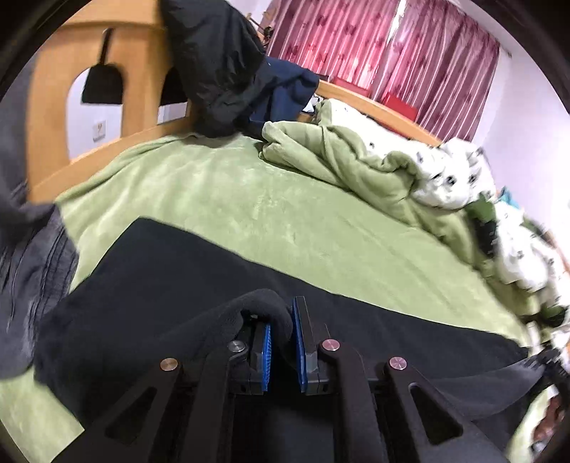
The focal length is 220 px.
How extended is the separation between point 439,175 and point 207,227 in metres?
0.558

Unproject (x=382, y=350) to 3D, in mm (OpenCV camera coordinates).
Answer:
(121, 123, 223)

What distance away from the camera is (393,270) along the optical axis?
1.163ft

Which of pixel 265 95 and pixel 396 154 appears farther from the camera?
pixel 265 95

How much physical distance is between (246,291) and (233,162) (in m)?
0.355

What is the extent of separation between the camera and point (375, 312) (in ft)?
0.857

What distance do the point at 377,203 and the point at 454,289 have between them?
0.928ft

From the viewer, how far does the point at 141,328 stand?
6.30 inches

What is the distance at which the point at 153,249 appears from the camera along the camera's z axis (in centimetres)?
22.0

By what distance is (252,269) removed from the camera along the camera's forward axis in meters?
0.243

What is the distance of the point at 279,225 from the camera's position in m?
0.352

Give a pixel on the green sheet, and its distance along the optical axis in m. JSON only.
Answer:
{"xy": [249, 199], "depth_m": 0.381}

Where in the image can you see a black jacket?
[217, 61]

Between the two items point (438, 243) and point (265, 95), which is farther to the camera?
point (265, 95)

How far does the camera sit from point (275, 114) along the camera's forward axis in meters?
0.595

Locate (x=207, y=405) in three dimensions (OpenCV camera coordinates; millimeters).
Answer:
(-20, 43, 45)

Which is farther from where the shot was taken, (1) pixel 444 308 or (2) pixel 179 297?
(1) pixel 444 308

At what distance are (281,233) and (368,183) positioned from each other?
29.2 centimetres

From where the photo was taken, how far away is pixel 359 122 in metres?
0.557
